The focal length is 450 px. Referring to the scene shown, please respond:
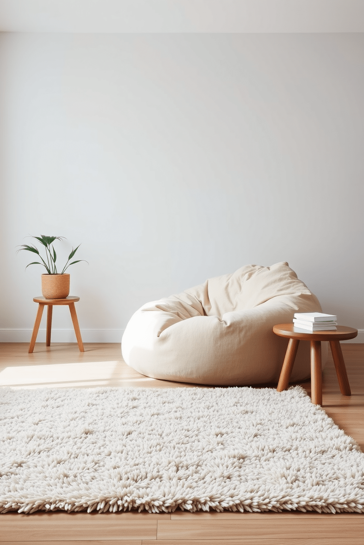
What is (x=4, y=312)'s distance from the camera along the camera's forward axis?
3.84 meters

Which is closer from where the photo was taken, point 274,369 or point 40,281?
point 274,369

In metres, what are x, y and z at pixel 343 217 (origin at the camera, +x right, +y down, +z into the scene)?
(1.35, -0.46, 3.79)

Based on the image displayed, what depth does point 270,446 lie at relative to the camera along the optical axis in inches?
63.2

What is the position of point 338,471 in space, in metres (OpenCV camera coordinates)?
(0.49, 0.62, 1.41)

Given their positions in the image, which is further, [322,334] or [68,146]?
[68,146]

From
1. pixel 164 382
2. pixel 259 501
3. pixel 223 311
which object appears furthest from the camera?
pixel 223 311

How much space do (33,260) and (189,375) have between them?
6.63 feet

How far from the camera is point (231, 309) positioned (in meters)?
3.21

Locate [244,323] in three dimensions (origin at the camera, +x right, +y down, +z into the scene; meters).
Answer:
(0.34, 0.27, 2.43)

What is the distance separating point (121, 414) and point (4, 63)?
324cm

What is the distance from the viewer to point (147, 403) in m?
2.11

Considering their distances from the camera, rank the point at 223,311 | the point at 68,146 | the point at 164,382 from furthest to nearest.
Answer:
the point at 68,146 > the point at 223,311 > the point at 164,382

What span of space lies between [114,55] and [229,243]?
1.85 meters

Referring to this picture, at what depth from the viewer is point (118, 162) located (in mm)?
3787

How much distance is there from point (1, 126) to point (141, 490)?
3.41 metres

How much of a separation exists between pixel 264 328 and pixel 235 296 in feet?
2.74

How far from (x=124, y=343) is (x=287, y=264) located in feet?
4.33

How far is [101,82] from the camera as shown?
3785mm

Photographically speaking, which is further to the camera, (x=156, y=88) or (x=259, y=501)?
(x=156, y=88)

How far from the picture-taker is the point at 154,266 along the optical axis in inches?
150

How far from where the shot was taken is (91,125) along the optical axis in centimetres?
379

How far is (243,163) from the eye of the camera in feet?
12.4
